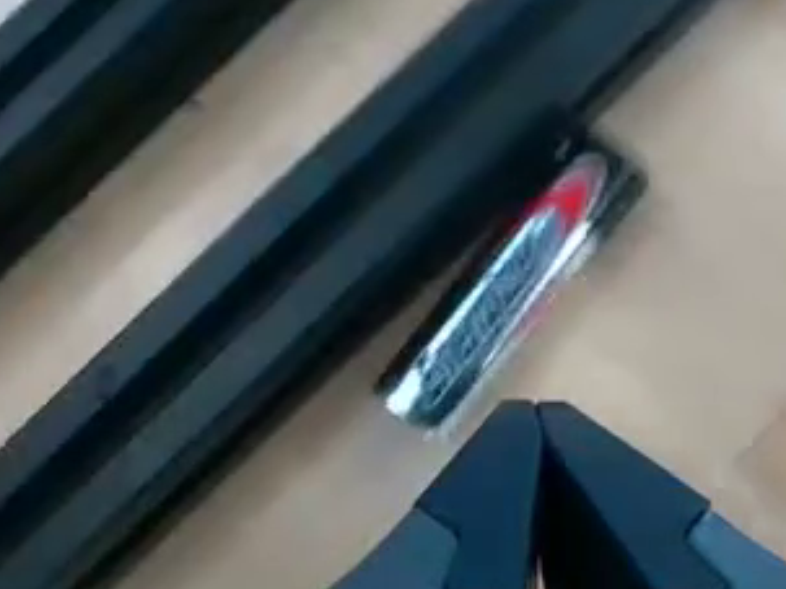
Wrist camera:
<question>If the image were rotated 180 degrees, which side of the black frame rail located at column 232, row 242 would the silvery battery located at column 512, row 297 be on, left or right?</question>
<answer>left</answer>
<question>If the black frame rail located at column 232, row 242 and the silvery battery located at column 512, row 297 traded places, would the black frame rail located at column 232, row 242 then be on the right or left of the silvery battery located at column 512, row 297 in the photo?</question>
<answer>right</answer>
